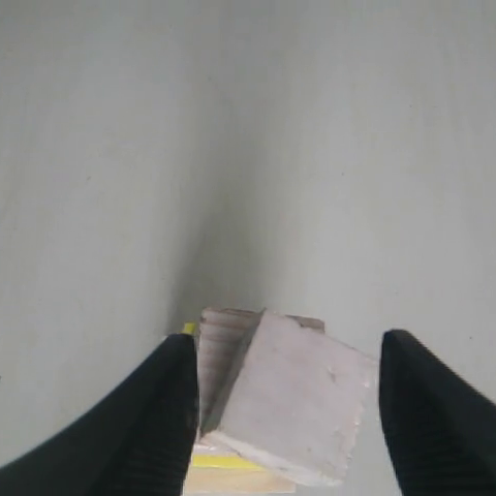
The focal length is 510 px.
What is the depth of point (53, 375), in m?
0.349
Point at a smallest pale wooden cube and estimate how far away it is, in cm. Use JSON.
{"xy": [287, 408], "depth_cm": 15.0}
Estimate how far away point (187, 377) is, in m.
0.107
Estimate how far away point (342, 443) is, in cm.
15.1
